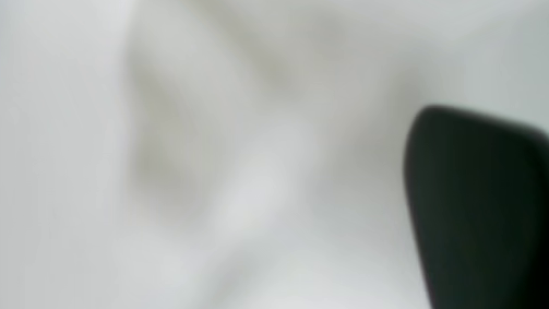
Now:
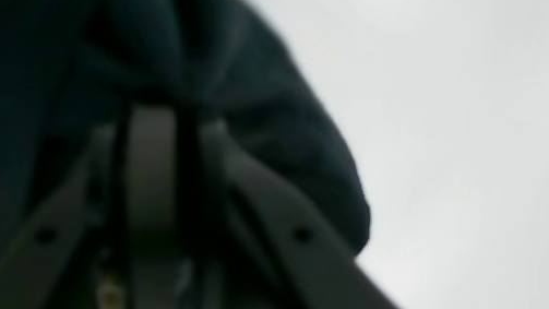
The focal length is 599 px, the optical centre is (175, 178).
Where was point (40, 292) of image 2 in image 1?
on the gripper
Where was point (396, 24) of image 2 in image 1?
out of view
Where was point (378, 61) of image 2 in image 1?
out of view
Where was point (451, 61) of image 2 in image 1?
out of view
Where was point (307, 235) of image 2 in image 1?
on the gripper
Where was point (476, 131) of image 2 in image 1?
out of view
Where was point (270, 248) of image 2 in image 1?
on the gripper
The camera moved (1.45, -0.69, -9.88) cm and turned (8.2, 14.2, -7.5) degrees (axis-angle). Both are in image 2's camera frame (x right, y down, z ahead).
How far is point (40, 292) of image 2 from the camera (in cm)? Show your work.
Same point in image 1: it moves with the camera, so can't triangulate
Depth ≈ 7.3 cm
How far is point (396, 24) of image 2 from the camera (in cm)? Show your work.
Same point in image 1: out of view, so can't triangulate
Depth ≈ 27.0 cm
